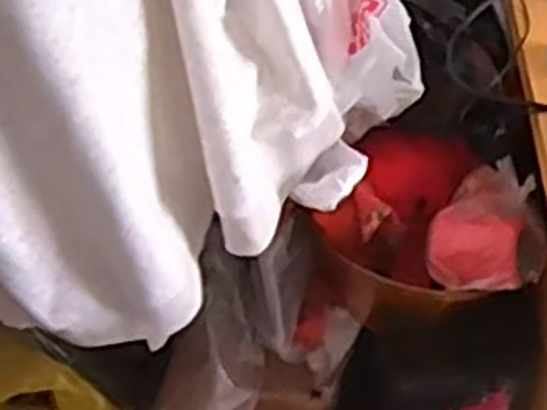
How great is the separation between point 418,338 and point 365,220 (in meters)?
0.281

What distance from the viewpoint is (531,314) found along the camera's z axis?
3.825 ft

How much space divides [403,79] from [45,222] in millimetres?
372

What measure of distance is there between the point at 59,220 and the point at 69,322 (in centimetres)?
13.2

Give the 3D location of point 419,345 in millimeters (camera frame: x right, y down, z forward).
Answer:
(180, 172, 1195)

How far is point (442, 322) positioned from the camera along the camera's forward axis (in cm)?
118.2

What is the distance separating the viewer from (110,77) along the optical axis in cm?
70.0

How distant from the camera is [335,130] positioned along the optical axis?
0.939 meters

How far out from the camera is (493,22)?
101.0 centimetres

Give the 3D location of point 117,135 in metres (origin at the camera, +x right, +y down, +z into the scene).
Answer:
(-0.113, -0.051, 0.720)

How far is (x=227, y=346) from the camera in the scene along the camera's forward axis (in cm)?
111.7

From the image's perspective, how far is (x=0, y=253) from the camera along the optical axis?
2.530 ft

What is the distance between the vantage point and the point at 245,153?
89.5 cm

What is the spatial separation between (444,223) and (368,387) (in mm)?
329

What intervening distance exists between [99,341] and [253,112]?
0.816 ft

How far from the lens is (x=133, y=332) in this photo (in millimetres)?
875

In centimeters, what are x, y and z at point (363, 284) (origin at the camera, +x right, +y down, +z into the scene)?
(10.6, 9.2, 113.1)

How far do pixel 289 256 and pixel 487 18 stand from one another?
0.346m
